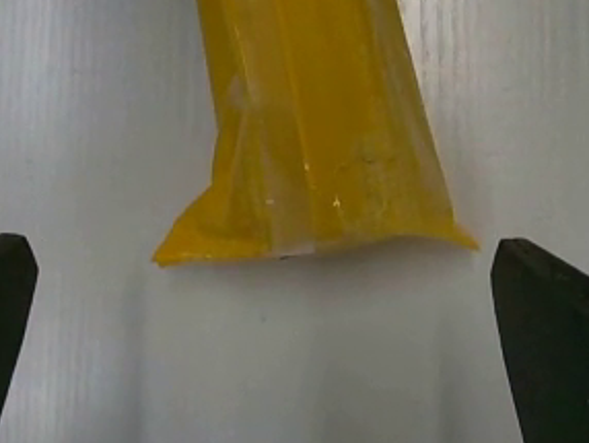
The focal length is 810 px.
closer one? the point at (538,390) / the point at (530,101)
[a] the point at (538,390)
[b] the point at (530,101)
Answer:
[a] the point at (538,390)
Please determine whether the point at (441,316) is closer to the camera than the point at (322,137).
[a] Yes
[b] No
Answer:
[b] No
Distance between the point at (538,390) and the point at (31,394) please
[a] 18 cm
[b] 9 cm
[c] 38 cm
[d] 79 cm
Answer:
[a] 18 cm
